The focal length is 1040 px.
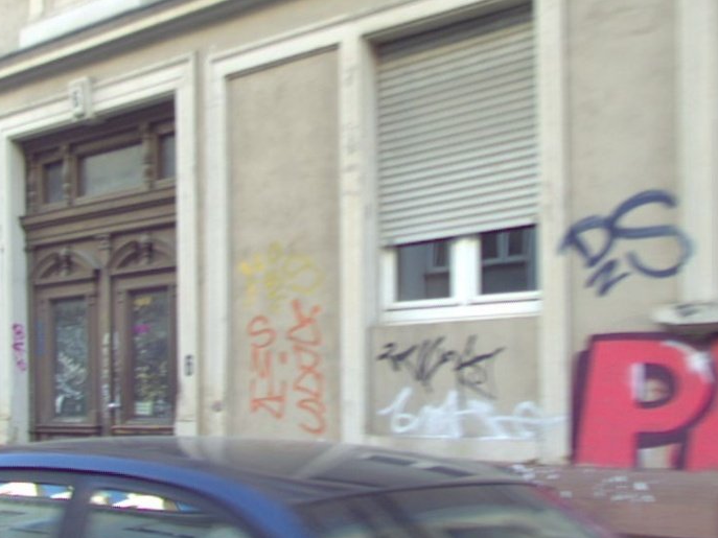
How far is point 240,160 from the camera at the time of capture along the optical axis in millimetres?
7479

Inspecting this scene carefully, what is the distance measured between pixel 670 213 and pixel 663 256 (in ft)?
0.71

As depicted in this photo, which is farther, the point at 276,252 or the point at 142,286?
the point at 142,286

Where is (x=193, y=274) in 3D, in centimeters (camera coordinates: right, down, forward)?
(-123, 4, 764)

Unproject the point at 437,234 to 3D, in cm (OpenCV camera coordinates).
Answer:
(47, -20, 670)

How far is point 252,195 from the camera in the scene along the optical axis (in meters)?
7.41

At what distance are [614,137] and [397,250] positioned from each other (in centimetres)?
160

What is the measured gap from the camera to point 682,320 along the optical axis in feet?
18.0

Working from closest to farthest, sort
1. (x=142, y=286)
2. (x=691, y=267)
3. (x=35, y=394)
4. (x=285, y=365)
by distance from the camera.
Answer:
(x=691, y=267) < (x=285, y=365) < (x=142, y=286) < (x=35, y=394)

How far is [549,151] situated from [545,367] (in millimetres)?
1177

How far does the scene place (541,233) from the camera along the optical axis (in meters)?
6.77

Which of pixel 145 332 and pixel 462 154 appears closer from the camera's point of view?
pixel 462 154

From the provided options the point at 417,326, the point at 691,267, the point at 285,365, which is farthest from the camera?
the point at 285,365

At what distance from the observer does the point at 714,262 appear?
5.51 meters

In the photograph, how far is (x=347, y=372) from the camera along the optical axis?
6.77 m

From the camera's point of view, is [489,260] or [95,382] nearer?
[489,260]

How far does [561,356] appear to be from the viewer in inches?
235

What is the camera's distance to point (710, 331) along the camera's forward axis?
18.3 feet

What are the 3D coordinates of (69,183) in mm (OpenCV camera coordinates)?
(-2706, -783, 9623)

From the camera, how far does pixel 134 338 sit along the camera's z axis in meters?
8.32

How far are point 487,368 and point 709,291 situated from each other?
4.23ft

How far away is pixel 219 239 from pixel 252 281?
0.42 meters

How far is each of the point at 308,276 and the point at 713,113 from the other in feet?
8.77
